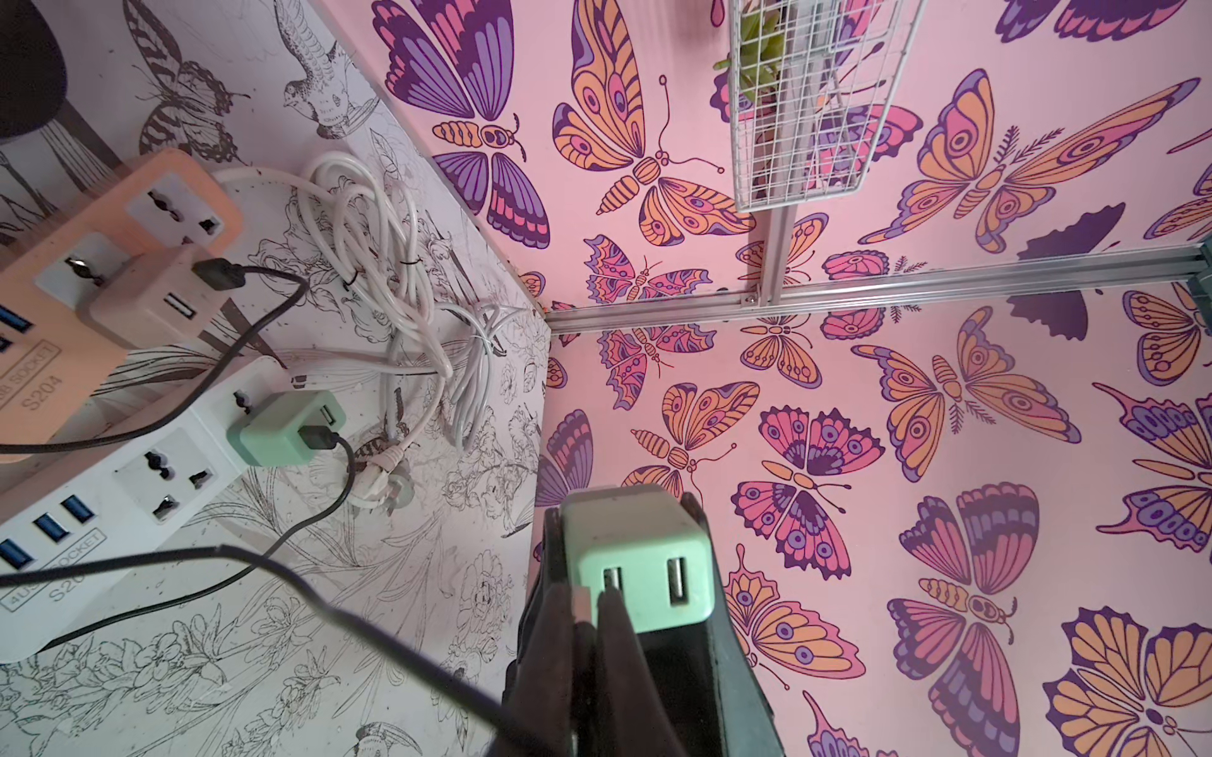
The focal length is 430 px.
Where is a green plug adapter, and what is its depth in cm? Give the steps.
Position in the image: (637, 545)
Endpoints: (568, 567), (711, 549)
Size in pixels = sqrt((711 - 568)^2 + (567 - 549)^2) = 144 px
True size ≈ 4.1 cm
Depth = focal length * true size / size in pixels = 430 * 4.1 / 144 = 12.2 cm
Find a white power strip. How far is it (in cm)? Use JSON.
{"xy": [111, 500], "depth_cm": 19.8}
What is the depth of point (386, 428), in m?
0.402
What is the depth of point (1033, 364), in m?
0.613
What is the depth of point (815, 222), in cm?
60.0
